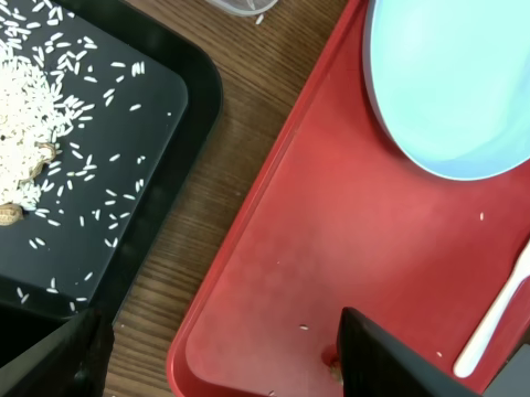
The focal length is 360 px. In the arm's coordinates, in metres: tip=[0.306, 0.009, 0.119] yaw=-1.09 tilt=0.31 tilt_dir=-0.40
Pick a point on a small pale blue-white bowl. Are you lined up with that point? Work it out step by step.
Small pale blue-white bowl: pixel (470, 60)
Going straight down, the gripper lands at: (176, 215)
Error right in the picture ≈ 0.205 m
Error up in the picture ≈ 0.088 m
Picture right, in the arm's axes = (cos(yaw), sin(yaw)) = (cos(-1.09), sin(-1.09)) = (0.462, -0.887)
Picture up, in the arm's axes = (-sin(yaw), cos(yaw)) = (0.887, 0.462)
Move = error right × picture right + error up × picture up = 0.205 × (0.462, -0.887) + 0.088 × (0.887, 0.462) = (0.173, -0.141) m
Goal = tip + move = (0.306, 0.009) + (0.173, -0.141) = (0.479, -0.132) m
Length of the move = √(0.173² + (-0.141)²) = 0.223 m
Lined up (within 0.02 m)? 0.223 ≥ 0.02, so no
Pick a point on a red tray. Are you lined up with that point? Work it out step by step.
Red tray: pixel (360, 233)
Going straight down, the gripper lands at: (176, 215)
Error right in the picture ≈ 0.135 m
Error up in the picture ≈ -0.032 m
Picture right, in the arm's axes = (cos(yaw), sin(yaw)) = (cos(-1.09), sin(-1.09)) = (0.462, -0.887)
Picture up, in the arm's axes = (-sin(yaw), cos(yaw)) = (0.887, 0.462)
Move = error right × picture right + error up × picture up = 0.135 × (0.462, -0.887) + (-0.032) × (0.887, 0.462) = (0.034, -0.135) m
Goal = tip + move = (0.306, 0.009) + (0.034, -0.135) = (0.340, -0.126) m
Length of the move = √(0.034² + (-0.135)²) = 0.139 m
Lined up (within 0.02 m)? 0.139 ≥ 0.02, so no
